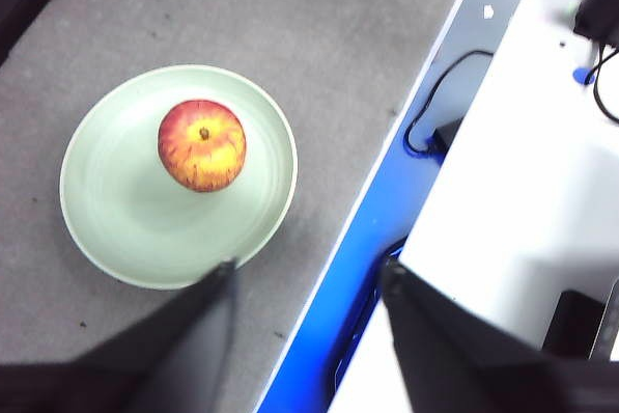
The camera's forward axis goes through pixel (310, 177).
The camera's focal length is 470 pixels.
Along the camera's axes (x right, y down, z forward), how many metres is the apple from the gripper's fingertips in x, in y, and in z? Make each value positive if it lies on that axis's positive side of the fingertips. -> (-0.082, -0.051, 0.225)
